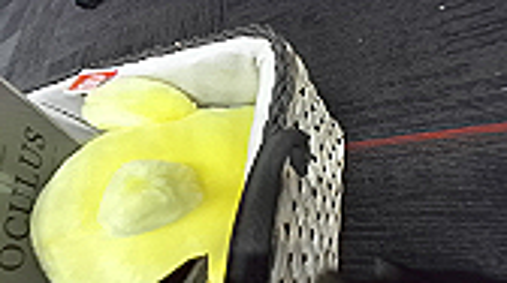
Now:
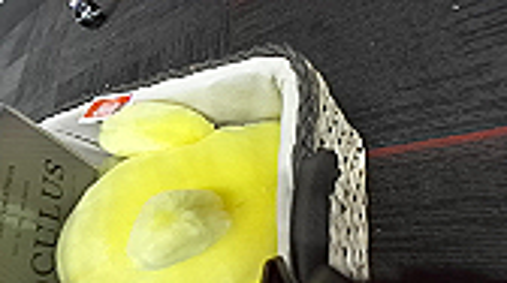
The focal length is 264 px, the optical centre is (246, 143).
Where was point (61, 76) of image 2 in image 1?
[53, 56]
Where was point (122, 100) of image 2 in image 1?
[107, 75]
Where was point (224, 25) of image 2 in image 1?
[219, 13]
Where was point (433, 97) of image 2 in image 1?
[412, 94]
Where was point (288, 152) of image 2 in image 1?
[260, 128]
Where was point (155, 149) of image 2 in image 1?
[136, 124]
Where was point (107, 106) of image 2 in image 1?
[92, 80]
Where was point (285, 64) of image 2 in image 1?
[264, 45]
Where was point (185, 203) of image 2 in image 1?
[157, 170]
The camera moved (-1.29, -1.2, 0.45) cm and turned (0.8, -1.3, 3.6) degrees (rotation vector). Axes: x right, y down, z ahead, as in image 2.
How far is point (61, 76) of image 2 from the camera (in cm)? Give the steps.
Same point in image 1: (53, 56)
Lens distortion: small
With the camera's turn undone = (53, 56) rotated by (-0.8, 1.3, -3.6) degrees = (58, 73)
Disparity in x = 58 - 61 = -3 px, too small to triangulate
Estimated depth ≈ 80.6 cm
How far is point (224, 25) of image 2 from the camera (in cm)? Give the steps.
Same point in image 1: (219, 13)
Lens distortion: small
With the camera's turn undone = (219, 13) rotated by (-0.8, 1.3, -3.6) degrees = (217, 20)
Disparity in x = 217 - 224 = -7 px, too small to triangulate
Estimated depth ≈ 47.6 cm
